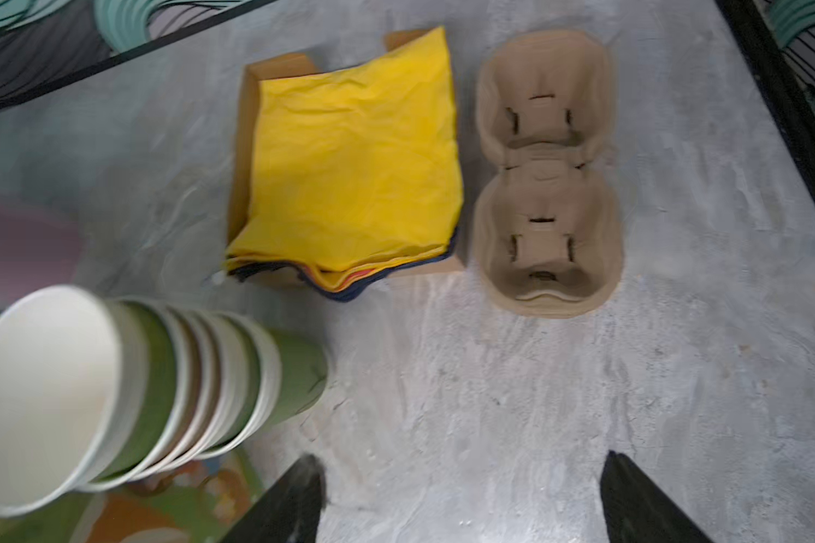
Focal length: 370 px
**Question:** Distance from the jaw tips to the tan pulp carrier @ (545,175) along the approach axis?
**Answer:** That'd be 23.6 cm.

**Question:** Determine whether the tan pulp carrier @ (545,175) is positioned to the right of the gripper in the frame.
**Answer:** Yes.

